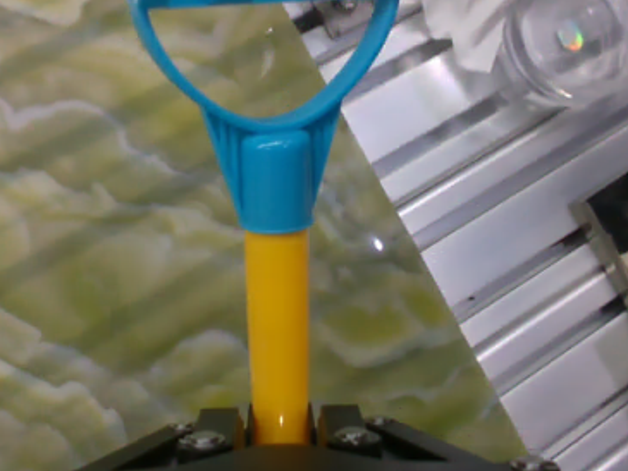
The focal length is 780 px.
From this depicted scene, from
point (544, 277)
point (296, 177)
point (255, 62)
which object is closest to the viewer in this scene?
point (296, 177)

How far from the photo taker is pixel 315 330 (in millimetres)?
359

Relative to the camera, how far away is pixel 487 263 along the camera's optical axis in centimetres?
38.3

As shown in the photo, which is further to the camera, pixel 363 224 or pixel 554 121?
pixel 554 121

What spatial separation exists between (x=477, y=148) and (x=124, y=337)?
191mm

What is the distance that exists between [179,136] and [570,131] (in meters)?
0.198

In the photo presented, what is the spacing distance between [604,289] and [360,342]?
0.131 m

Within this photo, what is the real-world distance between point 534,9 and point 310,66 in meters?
0.112

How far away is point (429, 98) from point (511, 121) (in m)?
0.045

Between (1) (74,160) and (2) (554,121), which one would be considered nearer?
(1) (74,160)

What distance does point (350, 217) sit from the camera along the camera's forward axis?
0.366m

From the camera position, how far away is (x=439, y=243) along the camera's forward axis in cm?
37.7

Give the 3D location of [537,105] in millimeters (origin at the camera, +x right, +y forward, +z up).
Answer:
(113, 395, 66)

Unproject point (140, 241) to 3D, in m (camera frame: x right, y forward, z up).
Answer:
(-0.077, 0.341, -0.003)

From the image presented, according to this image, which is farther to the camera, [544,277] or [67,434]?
[544,277]

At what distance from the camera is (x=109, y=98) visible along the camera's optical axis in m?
0.341

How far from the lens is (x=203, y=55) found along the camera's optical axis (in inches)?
13.86

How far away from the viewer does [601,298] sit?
397 millimetres

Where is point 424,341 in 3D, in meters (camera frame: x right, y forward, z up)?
(0.052, 0.372, -0.050)

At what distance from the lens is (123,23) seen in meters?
0.343

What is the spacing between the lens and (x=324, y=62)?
1.207 feet

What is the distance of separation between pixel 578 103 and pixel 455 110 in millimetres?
65

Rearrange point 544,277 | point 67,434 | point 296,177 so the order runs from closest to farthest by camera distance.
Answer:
1. point 296,177
2. point 67,434
3. point 544,277
